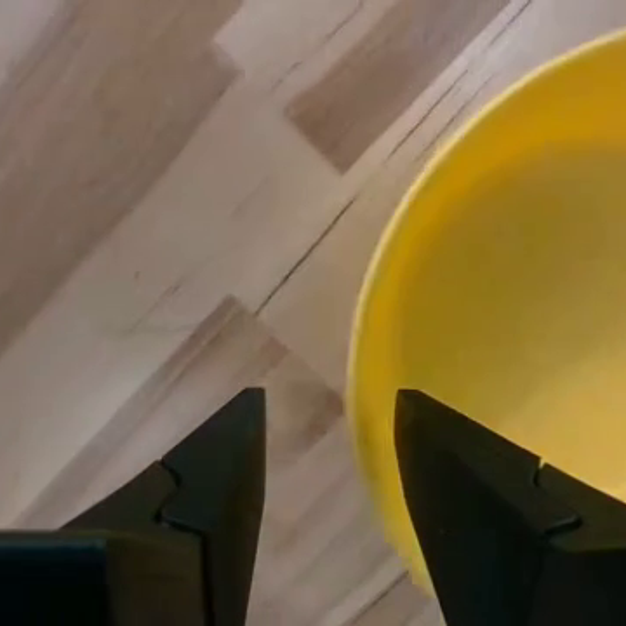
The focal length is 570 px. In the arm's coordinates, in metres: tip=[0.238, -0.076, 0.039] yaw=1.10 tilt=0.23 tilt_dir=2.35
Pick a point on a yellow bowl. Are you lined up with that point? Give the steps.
Yellow bowl: at (595, 301)
Spot straight below the gripper: (302, 369)
Offset right in the picture ≈ 0.073 m
Offset up in the picture ≈ 0.019 m
Picture right, in the arm's axes = (cos(yaw), sin(yaw)) = (cos(1.10), sin(1.10)) = (0.454, 0.891)
Picture up, in the arm's axes = (-sin(yaw), cos(yaw)) = (-0.891, 0.454)
Move = offset right × picture right + offset up × picture up = 0.073 × (0.454, 0.891) + 0.019 × (-0.891, 0.454) = (0.016, 0.074) m
New position = tip + move = (0.238, -0.076) + (0.016, 0.074) = (0.254, -0.002) m
Length of the move = √(0.016² + 0.074²) = 0.076 m
Lined up (within 0.02 m)? 0.076 ≥ 0.02, so no
